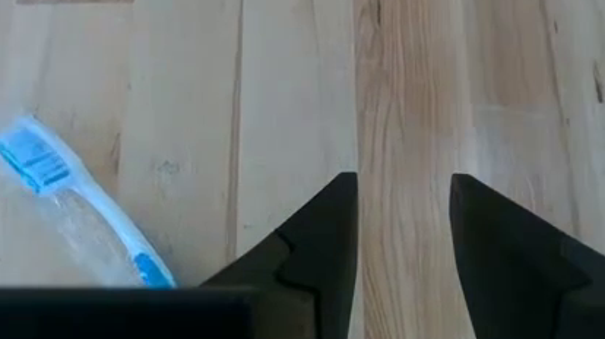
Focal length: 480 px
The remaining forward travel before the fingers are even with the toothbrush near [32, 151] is 4.7 centimetres.
